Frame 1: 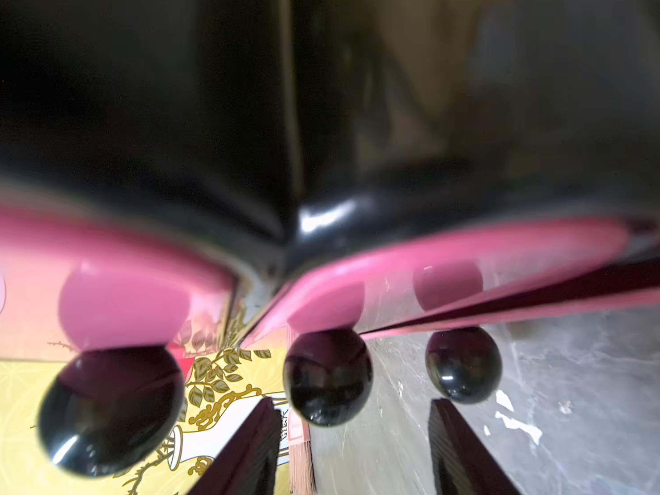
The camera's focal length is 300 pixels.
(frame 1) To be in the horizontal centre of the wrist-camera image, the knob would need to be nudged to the right.
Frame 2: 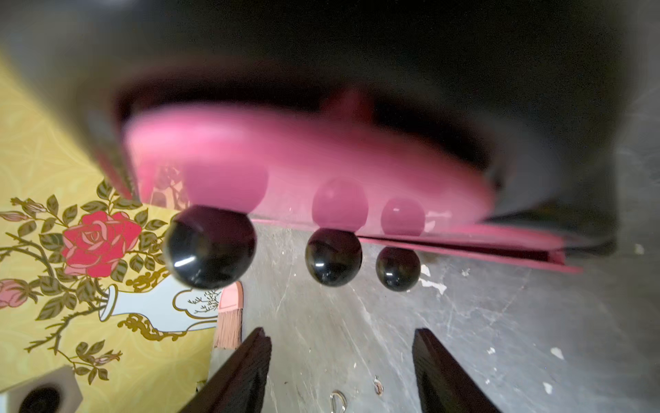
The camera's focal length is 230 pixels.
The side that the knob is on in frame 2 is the left.
